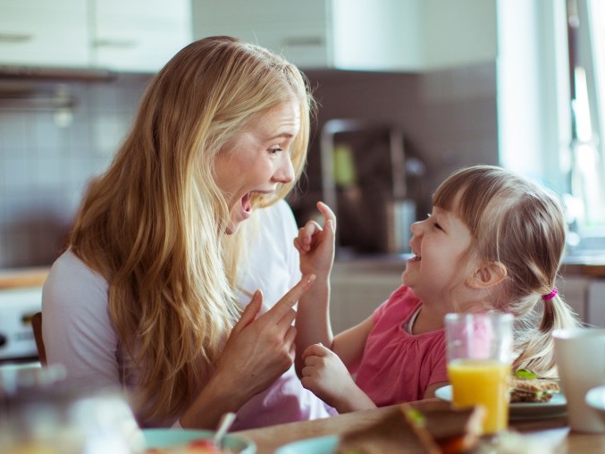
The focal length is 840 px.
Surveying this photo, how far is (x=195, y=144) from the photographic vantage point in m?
1.50

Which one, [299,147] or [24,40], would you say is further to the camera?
[24,40]

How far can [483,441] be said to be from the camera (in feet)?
3.06

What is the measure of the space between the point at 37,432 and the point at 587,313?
2.13 metres

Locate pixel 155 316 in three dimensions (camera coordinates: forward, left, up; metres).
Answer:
(1.45, 0.25, -0.15)

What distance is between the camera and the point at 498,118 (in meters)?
3.36

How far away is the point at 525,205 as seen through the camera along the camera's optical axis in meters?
1.52

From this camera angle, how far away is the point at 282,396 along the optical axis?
167 centimetres

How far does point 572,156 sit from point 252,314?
7.18 ft

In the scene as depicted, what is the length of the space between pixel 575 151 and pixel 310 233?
1.93m

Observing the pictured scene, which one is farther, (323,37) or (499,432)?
(323,37)

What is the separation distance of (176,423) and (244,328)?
0.22 m

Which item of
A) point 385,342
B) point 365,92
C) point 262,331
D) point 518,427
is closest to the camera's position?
point 518,427

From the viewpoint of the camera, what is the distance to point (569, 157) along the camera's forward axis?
10.8 feet

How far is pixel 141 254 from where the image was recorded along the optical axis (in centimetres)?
147

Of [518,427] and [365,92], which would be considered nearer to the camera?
[518,427]

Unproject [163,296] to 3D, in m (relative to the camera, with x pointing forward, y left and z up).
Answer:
(1.46, 0.24, -0.12)

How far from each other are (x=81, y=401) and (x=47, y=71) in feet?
9.37

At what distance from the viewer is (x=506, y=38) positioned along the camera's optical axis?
3.32 m

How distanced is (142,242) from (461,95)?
232cm

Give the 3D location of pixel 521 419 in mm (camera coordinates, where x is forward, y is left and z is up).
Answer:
(1085, -282, -248)

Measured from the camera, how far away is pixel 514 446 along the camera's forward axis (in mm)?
730

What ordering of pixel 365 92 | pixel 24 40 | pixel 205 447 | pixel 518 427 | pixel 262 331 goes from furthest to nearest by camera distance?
pixel 365 92, pixel 24 40, pixel 262 331, pixel 518 427, pixel 205 447
